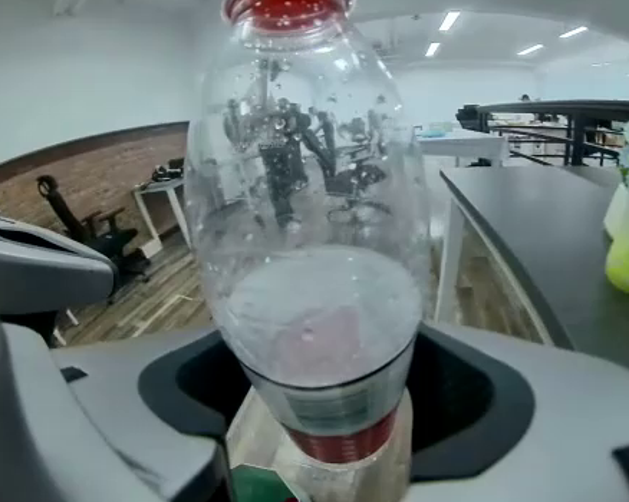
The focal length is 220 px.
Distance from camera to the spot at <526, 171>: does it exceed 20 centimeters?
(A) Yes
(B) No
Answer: A
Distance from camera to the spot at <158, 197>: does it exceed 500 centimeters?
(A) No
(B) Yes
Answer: A
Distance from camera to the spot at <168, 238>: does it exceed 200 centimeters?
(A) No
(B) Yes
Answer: B
